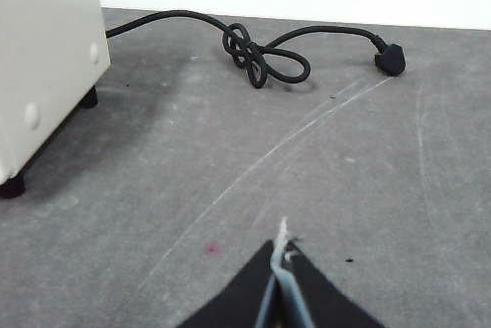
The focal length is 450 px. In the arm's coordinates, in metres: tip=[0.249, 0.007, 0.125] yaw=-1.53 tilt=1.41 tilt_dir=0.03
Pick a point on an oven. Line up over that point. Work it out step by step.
Oven: at (20, 47)
Where the gripper would land: below the image
Offset right in the image ≈ -0.166 m
Offset up in the image ≈ 0.183 m
Image right, in the arm's axes = (cos(yaw), sin(yaw)) = (cos(-1.53), sin(-1.53)) = (0.041, -0.999)
Image up, in the arm's axes = (-sin(yaw), cos(yaw)) = (0.999, 0.041)
Move = offset right × image right + offset up × image up = -0.166 × (0.041, -0.999) + 0.183 × (0.999, 0.041) = (0.176, 0.173) m
Target = tip + move = (0.249, 0.007) + (0.176, 0.173) = (0.425, 0.180) m
Length of the move = √(0.176² + 0.173²) = 0.247 m
Lined up to begin with (within 0.02 m)? 0.247 ≥ 0.02, so no
